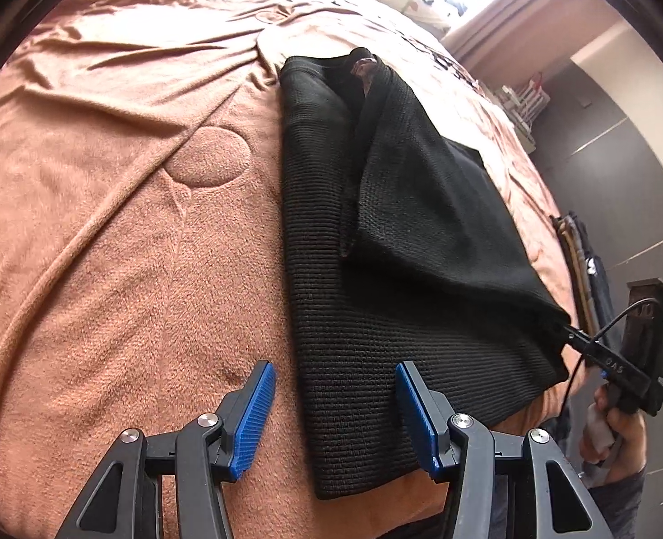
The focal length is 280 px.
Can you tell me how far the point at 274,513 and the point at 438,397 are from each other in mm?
85

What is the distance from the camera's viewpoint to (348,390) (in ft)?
0.347

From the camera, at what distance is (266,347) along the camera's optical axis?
4.49 inches

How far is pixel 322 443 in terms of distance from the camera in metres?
0.094

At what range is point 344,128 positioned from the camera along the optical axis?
0.172m

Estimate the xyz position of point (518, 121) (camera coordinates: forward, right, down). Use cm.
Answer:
(118.2, 107.6, -89.2)

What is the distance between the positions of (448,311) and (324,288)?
0.255 feet

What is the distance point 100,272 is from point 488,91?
1.819 metres

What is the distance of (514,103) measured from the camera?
1102mm

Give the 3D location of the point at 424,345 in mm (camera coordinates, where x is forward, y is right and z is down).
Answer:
(131, 47, 37)

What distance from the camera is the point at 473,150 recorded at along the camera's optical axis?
31.4 centimetres

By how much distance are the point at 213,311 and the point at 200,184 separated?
7.0cm

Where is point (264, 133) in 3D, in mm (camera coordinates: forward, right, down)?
(166, -44, -91)

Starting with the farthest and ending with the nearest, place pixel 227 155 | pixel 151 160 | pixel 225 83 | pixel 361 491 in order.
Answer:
pixel 225 83 > pixel 227 155 > pixel 151 160 > pixel 361 491

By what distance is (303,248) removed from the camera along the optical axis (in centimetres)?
12.8

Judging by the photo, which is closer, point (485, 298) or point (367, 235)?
point (367, 235)

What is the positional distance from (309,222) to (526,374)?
7.35 inches

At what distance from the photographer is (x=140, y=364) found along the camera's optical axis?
3.34 inches

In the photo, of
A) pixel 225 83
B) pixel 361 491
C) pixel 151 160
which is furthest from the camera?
pixel 225 83

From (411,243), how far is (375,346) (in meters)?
0.055

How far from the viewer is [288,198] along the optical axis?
0.462ft

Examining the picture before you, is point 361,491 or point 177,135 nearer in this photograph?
point 361,491
